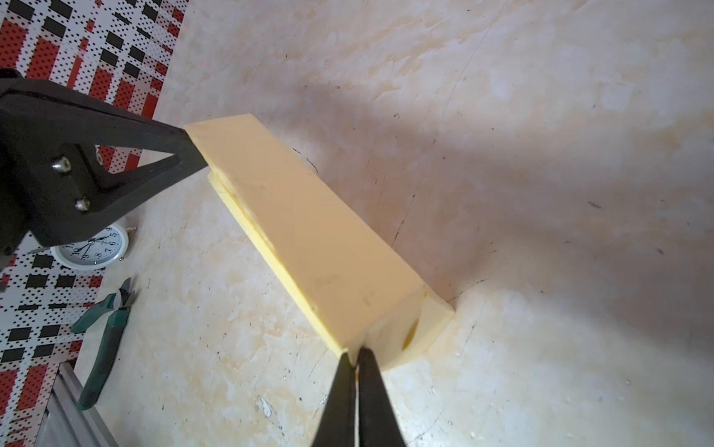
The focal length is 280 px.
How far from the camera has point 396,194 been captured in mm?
225

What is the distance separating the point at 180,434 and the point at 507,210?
38.3 centimetres

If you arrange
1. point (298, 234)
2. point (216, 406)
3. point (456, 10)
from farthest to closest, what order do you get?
1. point (216, 406)
2. point (456, 10)
3. point (298, 234)

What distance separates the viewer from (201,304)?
12.79 inches

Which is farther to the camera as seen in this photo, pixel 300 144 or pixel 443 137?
pixel 300 144

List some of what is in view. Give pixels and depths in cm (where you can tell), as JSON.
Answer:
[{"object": "box", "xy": [316, 234], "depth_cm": 11.8}, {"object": "white alarm clock", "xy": [90, 246]}]

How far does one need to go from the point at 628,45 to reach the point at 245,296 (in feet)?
1.15

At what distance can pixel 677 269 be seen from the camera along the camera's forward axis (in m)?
0.14

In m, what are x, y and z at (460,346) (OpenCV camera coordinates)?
(0.067, 0.074, 0.186)

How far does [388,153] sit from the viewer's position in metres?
0.23

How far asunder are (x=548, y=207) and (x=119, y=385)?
532 mm

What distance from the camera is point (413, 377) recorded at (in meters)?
0.20

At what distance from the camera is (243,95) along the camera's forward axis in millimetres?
356

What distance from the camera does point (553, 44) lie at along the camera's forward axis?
18.5 centimetres

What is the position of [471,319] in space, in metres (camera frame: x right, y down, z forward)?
(0.074, 0.057, 0.185)

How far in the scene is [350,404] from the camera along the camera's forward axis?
72 mm

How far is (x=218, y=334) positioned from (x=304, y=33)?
1.083 feet

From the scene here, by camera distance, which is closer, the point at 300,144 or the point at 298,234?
the point at 298,234
